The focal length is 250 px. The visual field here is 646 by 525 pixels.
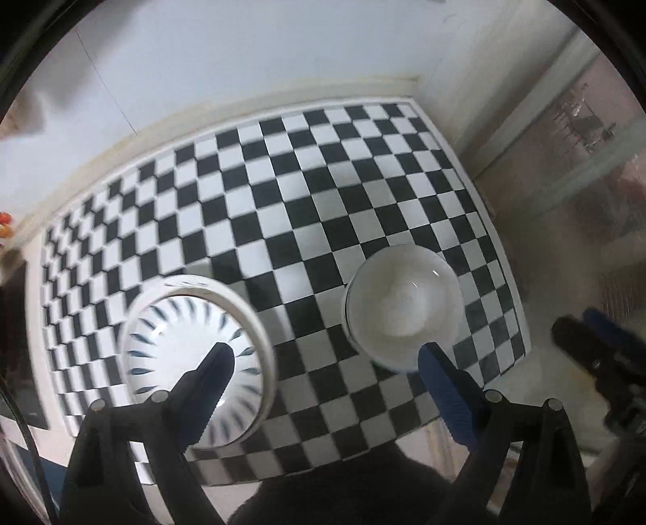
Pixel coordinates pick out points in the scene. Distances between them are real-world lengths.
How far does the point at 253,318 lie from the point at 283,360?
0.232 ft

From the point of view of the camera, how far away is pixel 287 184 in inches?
13.53

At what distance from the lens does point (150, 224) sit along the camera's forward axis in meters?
0.314

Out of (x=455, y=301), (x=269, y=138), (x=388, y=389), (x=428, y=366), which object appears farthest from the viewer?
(x=269, y=138)

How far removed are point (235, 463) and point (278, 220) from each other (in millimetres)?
349

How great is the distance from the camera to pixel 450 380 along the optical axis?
0.081 metres

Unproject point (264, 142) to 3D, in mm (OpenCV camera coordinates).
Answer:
(-96, -214, 359)

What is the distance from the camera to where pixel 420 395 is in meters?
0.291

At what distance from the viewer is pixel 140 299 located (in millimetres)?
252

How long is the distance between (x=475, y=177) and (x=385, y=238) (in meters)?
0.343

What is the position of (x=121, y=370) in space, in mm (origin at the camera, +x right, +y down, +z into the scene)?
(-301, 148, 256)

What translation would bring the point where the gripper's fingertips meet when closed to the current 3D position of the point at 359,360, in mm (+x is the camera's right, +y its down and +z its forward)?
(48, 78, 167)

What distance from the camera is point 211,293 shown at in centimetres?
26.8

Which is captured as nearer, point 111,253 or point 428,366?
point 428,366

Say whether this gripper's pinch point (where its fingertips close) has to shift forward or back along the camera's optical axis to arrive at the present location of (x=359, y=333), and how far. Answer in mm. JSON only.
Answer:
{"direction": "forward", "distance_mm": 86}

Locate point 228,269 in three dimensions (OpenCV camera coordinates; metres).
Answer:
(-0.124, -0.003, 0.309)

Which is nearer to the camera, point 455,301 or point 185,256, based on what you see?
point 455,301

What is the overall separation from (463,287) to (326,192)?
0.250 meters

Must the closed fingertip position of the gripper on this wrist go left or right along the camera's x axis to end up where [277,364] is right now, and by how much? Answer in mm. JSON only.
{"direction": "left", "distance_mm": 56}

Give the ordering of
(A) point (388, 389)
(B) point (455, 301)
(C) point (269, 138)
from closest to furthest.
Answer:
(B) point (455, 301), (A) point (388, 389), (C) point (269, 138)

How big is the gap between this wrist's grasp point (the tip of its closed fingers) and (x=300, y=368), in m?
0.182

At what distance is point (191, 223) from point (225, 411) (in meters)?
0.260

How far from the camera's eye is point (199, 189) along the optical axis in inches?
13.05

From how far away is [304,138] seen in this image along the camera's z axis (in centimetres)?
36.7

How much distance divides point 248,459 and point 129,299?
0.286 m

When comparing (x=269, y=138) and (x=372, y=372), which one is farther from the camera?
(x=269, y=138)

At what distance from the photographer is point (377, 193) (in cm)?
35.3
